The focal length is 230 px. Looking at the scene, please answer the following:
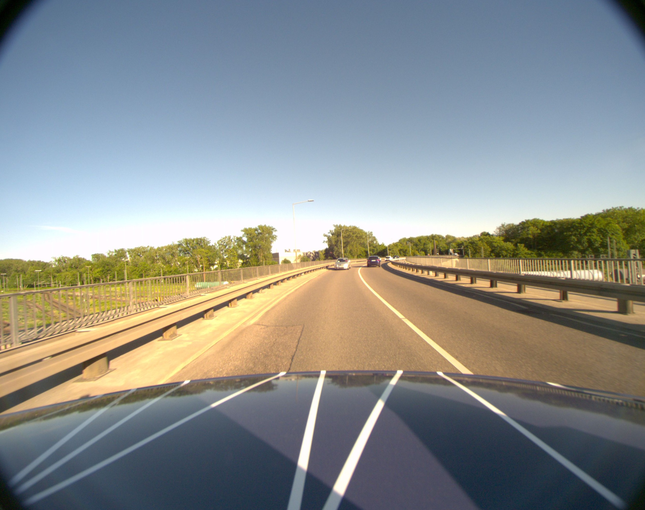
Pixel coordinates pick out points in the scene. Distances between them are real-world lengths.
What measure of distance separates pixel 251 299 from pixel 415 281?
10.3 meters

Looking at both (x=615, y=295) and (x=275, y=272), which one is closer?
(x=615, y=295)

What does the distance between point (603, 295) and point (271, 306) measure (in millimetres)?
8430

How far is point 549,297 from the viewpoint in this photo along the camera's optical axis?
6.97 metres

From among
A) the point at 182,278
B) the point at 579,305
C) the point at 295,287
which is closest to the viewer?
the point at 579,305

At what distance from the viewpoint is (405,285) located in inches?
470

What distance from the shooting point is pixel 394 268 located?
25.4 metres

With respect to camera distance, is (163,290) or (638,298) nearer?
(638,298)

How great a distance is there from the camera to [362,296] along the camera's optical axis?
9082 mm

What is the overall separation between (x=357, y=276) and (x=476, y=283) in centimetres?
883

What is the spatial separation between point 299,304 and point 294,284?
528 centimetres

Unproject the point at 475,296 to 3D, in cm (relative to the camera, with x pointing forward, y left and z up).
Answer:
(838, -561, -144)

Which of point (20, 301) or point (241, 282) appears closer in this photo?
point (20, 301)

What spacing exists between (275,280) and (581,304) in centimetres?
1030

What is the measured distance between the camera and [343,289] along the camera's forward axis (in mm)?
10961

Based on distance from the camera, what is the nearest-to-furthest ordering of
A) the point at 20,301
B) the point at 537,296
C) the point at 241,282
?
1. the point at 20,301
2. the point at 537,296
3. the point at 241,282

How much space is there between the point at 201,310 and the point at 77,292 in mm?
3036

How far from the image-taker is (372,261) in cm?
2940

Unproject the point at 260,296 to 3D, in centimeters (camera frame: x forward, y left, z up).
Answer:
(929, 260, -160)

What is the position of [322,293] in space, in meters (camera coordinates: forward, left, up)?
(10.17, 0.07, -1.61)

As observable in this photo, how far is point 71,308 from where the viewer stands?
5000 millimetres

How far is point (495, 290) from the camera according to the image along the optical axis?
872 cm

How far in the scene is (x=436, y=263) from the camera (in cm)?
2175
